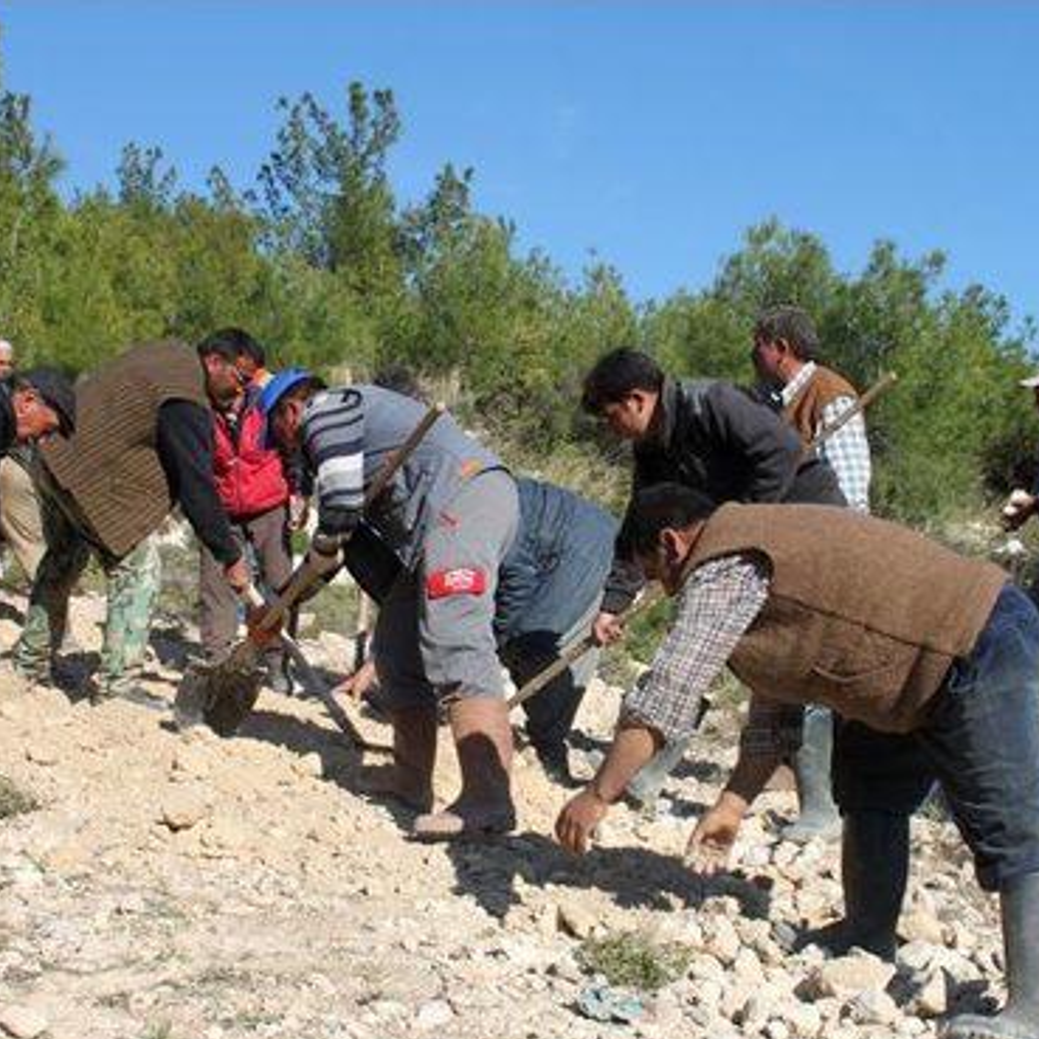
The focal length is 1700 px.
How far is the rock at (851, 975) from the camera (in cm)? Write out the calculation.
Edge pixels: (799, 985), (893, 973)
True size ≈ 21.9 cm
Apparent size = √((893 − 799)² + (985 − 973)²) = 95 px
Distance from the camera = focal length × true size / apparent size = 1700 × 21.9 / 95 = 391.9 cm
